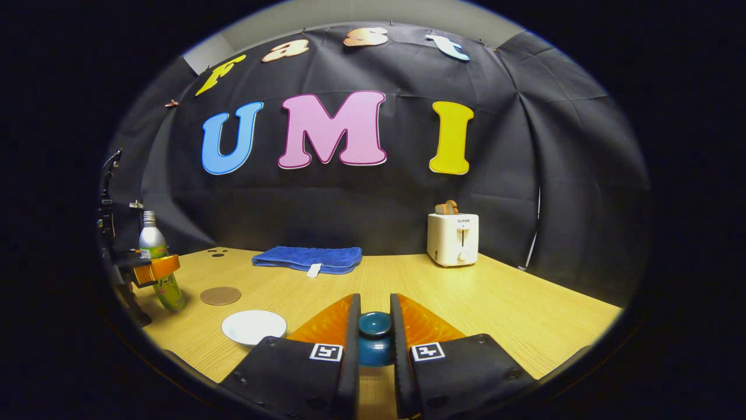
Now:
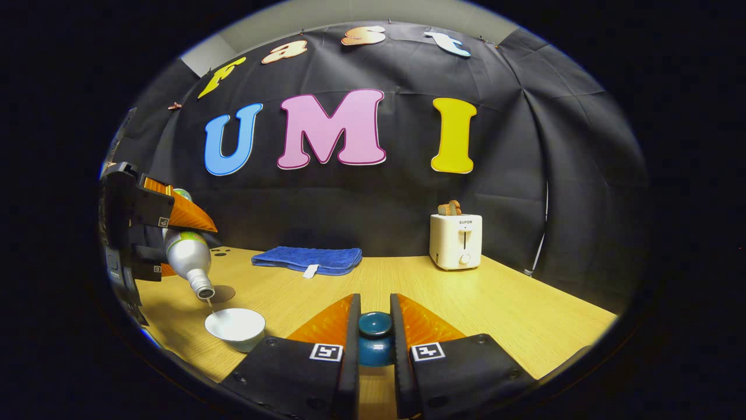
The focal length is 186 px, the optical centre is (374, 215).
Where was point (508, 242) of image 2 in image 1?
[503, 240]
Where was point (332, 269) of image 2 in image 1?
[335, 267]
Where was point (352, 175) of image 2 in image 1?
[353, 176]
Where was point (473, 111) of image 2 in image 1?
[470, 114]
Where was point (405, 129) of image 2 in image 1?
[405, 131]
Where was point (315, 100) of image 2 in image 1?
[317, 100]
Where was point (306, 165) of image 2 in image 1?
[307, 165]
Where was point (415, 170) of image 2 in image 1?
[414, 170]
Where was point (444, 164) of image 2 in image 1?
[442, 166]
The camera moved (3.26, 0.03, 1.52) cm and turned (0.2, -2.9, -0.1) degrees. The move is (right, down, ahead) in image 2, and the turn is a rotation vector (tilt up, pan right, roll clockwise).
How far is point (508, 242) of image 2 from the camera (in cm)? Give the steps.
In image 1: (503, 240)
Lens distortion: too large to triangulate
Estimated depth ≈ 55.4 cm
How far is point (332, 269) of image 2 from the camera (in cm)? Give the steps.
In image 1: (335, 267)
Lens distortion: too large to triangulate
Estimated depth ≈ 50.5 cm
